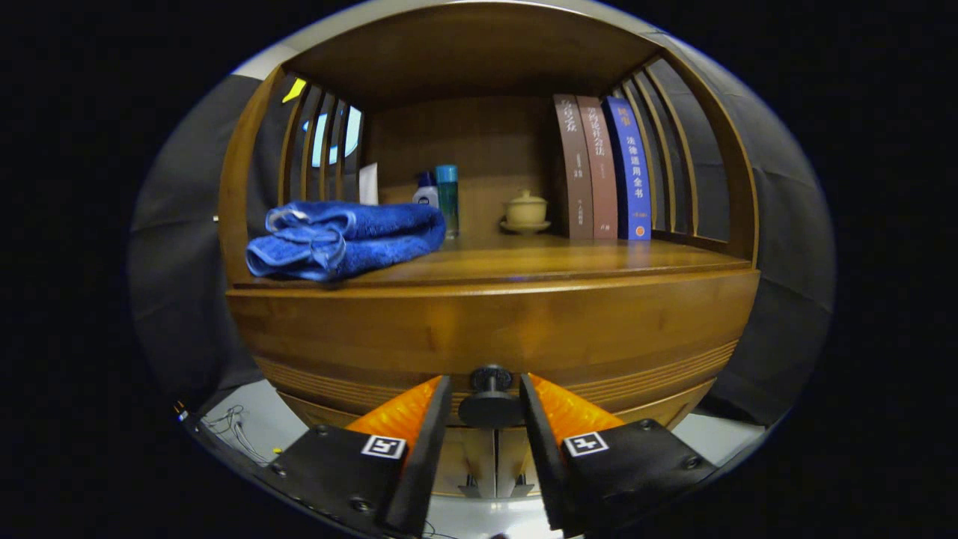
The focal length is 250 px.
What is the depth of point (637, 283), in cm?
13.2
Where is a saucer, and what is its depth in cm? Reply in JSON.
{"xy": [525, 229], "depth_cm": 38.6}
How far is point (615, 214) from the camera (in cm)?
30.3
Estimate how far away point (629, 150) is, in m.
0.256
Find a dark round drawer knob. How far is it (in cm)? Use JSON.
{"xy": [490, 404], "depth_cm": 11.9}
